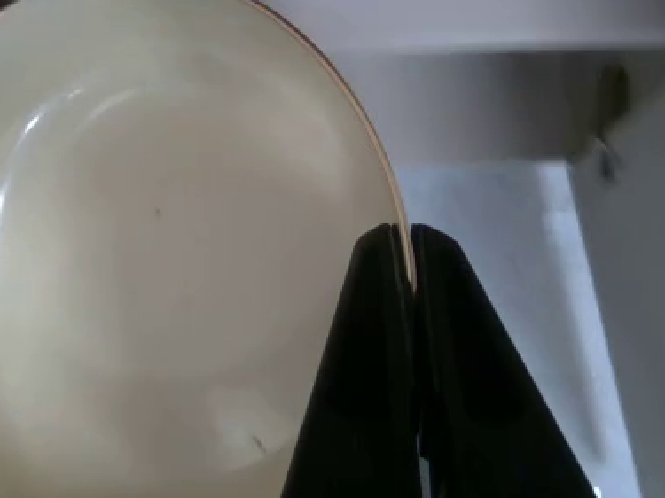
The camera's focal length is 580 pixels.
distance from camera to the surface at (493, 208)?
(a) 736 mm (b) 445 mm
a

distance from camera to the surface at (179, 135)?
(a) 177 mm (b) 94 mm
a

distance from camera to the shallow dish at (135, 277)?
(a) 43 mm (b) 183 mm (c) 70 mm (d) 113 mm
b

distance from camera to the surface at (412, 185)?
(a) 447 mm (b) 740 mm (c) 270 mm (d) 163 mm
b

